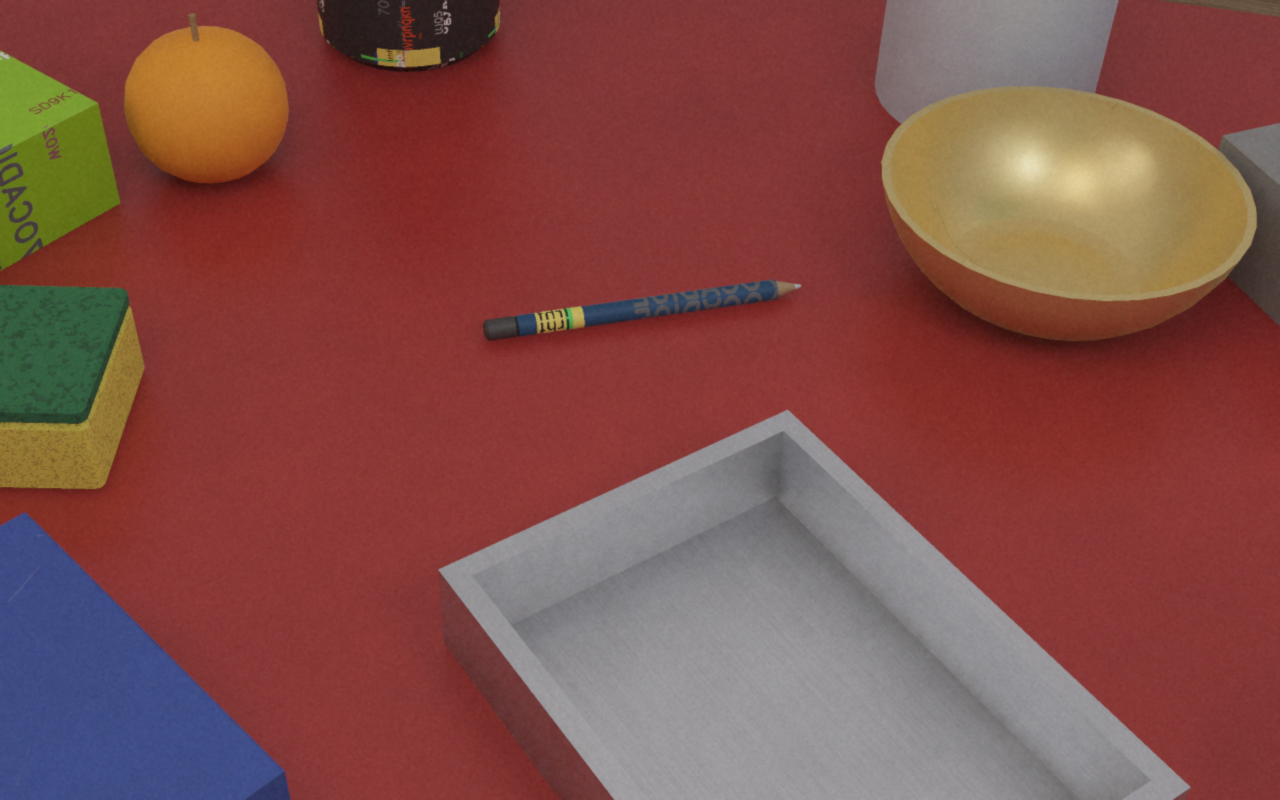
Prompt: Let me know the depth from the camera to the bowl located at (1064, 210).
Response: ~62.1 cm.

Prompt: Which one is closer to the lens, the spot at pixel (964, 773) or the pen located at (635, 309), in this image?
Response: The spot at pixel (964, 773).

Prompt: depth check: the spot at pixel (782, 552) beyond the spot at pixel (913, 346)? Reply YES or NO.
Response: NO.

